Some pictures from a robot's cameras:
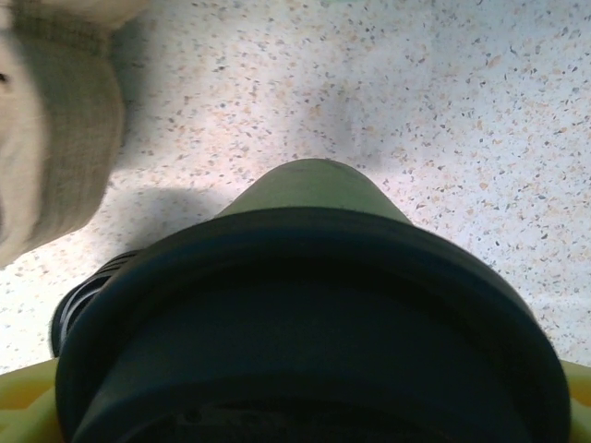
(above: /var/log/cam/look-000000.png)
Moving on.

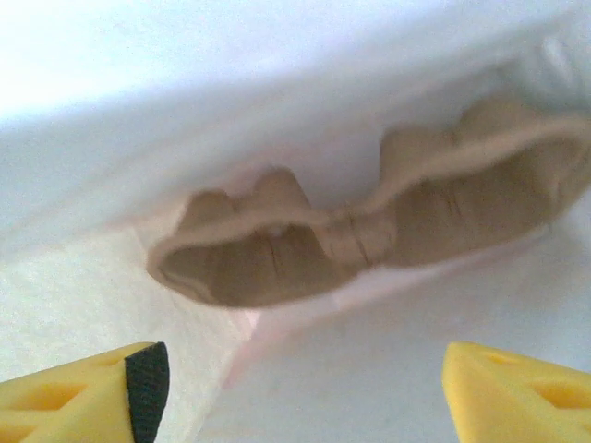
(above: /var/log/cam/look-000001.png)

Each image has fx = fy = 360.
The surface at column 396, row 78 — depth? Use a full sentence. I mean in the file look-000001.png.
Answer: The distance between the lens and the surface at column 396, row 78 is 0.218 m.
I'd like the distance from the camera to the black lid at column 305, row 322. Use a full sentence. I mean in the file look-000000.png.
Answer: The black lid at column 305, row 322 has a depth from the camera of 0.045 m.
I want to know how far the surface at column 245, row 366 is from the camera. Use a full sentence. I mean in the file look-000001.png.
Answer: The camera's distance to the surface at column 245, row 366 comes out to 0.298 m.
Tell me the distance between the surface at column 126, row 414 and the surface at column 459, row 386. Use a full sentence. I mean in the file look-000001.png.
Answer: The actual distance between the surface at column 126, row 414 and the surface at column 459, row 386 is close to 0.074 m.
